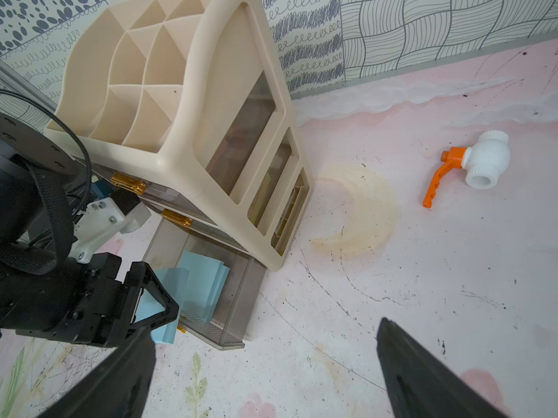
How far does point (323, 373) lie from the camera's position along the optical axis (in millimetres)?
286

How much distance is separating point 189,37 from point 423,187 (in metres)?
0.342

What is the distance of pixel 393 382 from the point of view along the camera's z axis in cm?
8.9

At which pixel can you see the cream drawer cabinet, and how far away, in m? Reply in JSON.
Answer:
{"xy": [202, 108], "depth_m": 0.150}

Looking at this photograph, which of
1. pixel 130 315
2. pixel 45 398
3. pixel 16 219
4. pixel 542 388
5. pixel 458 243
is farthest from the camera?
pixel 45 398

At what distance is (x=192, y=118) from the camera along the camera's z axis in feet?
0.469

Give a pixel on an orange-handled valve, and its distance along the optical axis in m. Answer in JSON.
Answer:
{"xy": [487, 159], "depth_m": 0.303}

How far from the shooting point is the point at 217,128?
6.97 inches

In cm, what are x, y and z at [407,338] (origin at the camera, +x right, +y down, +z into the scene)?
(4.4, 4.2, 8.5)

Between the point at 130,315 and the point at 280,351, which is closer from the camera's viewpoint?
the point at 130,315

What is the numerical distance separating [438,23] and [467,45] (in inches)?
2.94

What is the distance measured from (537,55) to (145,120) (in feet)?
1.887

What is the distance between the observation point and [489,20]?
0.412 m

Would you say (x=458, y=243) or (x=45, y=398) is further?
(x=45, y=398)

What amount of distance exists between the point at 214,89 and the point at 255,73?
0.195ft

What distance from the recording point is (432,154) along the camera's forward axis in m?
0.368

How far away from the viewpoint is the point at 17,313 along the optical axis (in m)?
0.152

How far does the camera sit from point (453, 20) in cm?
41.3

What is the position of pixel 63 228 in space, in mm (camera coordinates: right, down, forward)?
(-146, 12, 148)
